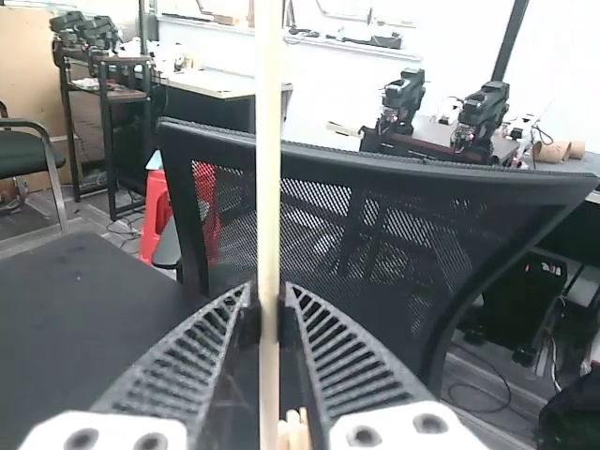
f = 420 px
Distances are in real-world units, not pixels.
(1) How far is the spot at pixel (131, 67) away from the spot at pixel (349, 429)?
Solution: I get 7.3 feet.
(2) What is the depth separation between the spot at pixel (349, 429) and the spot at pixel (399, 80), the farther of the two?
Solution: The gap is 3.6 feet.
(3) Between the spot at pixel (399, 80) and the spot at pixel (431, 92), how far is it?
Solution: 2.8 feet or so.
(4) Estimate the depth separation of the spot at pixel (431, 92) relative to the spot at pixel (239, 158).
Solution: Something like 4.9 feet.
